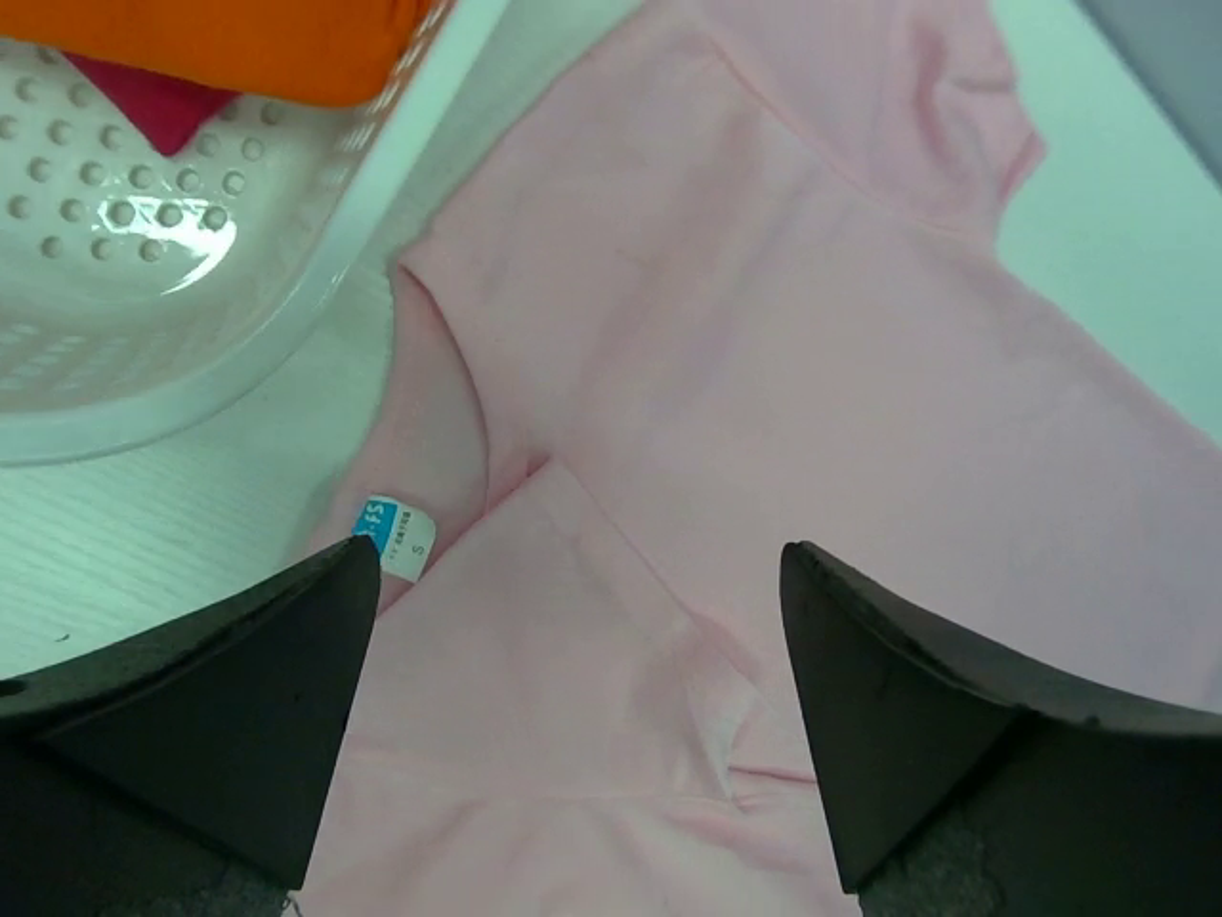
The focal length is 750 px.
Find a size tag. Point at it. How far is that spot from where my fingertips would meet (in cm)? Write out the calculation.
Where the fingertips would meet: at (581, 553), depth ≈ 14.9 cm
Size tag: at (392, 533), depth ≈ 26.4 cm
Forward = object depth - fingertip depth = 26.4 - 14.9 = 11.5 cm
Right of the fingertips ≈ -7.1 cm
Down from the fingertips ≈ 0.6 cm
Total distance = sqrt(forward^2 + right^2 + down^2) = sqrt(11.5^2 + (-7.1)^2 + 0.6^2) = 13.5 cm
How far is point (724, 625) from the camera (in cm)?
32.1
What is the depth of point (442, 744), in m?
0.285
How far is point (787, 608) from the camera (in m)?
0.144
